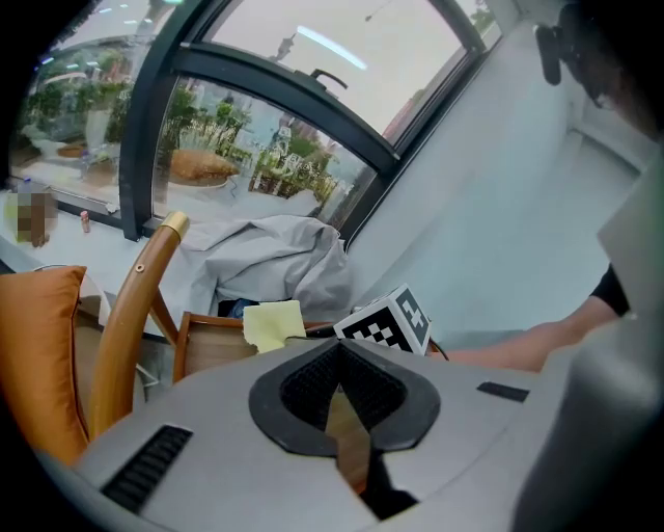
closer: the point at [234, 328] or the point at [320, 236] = point at [234, 328]
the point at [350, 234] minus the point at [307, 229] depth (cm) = 16
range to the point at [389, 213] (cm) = 57
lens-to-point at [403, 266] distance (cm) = 57
